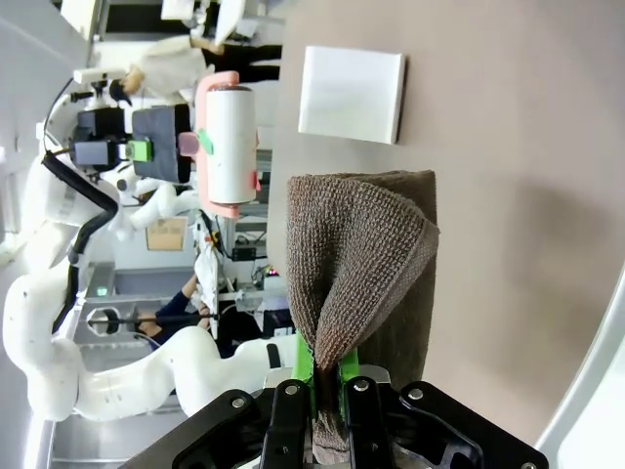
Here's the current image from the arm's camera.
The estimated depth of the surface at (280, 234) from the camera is 0.788 metres.
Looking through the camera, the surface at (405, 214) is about 0.107 metres away.
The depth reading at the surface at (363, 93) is 0.383 metres.
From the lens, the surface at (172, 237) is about 2.925 metres away.
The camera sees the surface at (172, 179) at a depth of 0.358 metres.
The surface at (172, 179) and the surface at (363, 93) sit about 0.234 metres from each other.
